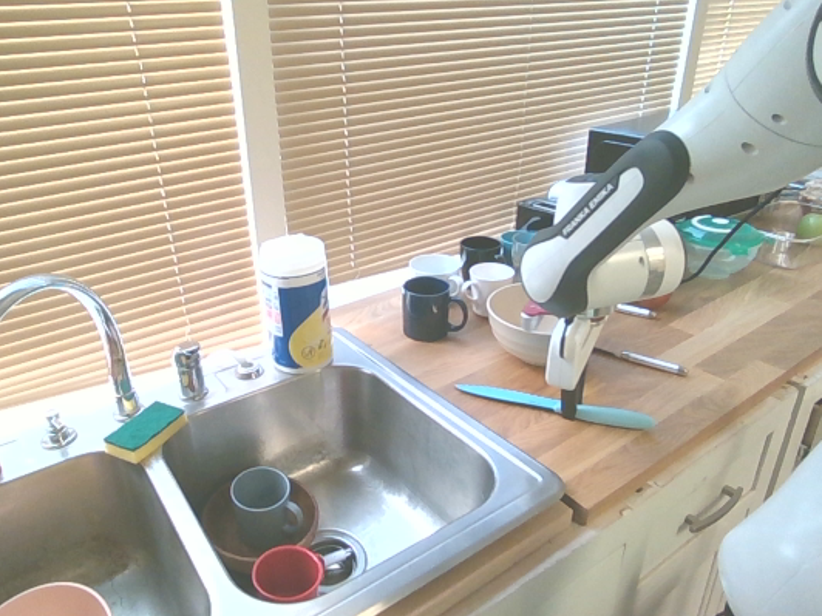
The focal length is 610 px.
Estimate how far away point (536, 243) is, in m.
0.67
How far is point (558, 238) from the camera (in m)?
0.63
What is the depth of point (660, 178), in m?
0.51
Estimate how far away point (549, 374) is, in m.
0.77
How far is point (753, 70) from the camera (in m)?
0.45
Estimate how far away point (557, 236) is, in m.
0.64
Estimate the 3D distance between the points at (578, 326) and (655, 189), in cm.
28.7
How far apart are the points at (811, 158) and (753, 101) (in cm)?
6.5
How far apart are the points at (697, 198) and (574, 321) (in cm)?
29.1
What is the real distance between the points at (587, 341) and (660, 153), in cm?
35.6
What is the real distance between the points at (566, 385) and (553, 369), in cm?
2.4
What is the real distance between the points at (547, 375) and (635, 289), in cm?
16.9
